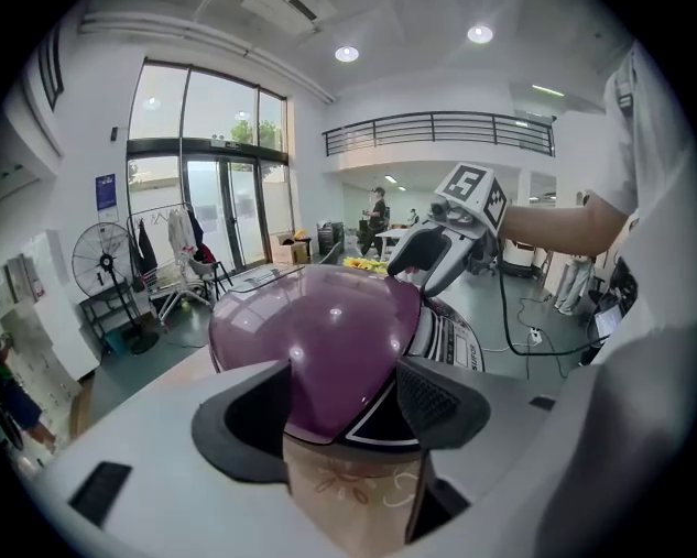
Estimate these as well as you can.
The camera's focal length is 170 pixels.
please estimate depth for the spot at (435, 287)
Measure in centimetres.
18.7 cm.

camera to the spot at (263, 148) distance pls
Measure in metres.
2.982 m.

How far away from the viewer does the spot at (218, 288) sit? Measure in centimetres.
242.5 cm.

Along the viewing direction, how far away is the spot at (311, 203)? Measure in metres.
4.470 m.

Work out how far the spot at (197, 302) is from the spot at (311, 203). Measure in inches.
147.5 in.

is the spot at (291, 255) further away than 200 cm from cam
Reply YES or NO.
YES.

